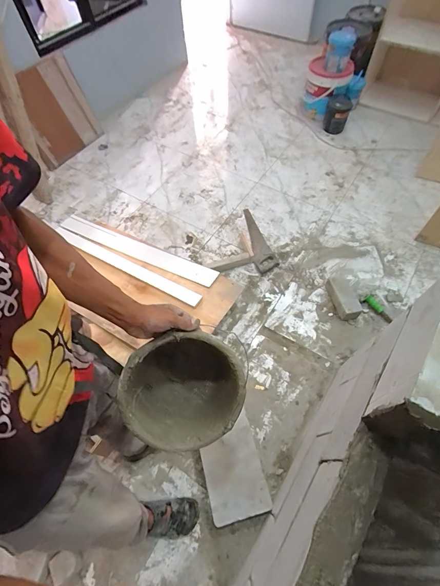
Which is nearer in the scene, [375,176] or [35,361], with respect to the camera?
[35,361]

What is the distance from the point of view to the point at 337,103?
1.853 metres

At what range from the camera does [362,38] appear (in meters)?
1.940

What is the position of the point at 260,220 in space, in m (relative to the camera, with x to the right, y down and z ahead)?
(0.227, -0.407, 1.664)

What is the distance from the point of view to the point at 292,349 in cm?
130.8

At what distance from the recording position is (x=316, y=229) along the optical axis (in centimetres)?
162.6

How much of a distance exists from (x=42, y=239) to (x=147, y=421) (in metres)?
0.391

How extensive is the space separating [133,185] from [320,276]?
1.218m

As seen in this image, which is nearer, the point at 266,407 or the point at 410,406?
the point at 410,406

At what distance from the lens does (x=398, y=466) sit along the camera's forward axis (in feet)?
3.544

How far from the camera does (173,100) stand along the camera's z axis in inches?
82.59

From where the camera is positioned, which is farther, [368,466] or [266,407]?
[266,407]

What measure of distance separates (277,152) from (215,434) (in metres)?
1.822

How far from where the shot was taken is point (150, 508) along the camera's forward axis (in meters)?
0.972

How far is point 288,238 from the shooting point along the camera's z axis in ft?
5.200

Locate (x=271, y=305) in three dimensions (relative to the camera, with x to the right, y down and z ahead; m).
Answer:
(0.241, 0.057, 1.414)

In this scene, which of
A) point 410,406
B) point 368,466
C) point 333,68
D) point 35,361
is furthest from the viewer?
point 333,68

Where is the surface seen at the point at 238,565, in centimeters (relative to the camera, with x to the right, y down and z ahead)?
(5.8, 86.7, 95.1)

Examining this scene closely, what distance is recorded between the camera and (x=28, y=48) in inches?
62.65

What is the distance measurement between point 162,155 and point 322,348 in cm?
150.0

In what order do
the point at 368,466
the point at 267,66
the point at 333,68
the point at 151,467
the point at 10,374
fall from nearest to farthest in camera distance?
the point at 10,374 < the point at 368,466 < the point at 151,467 < the point at 333,68 < the point at 267,66

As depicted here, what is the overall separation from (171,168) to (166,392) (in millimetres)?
1558

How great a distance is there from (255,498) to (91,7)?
8.867 feet
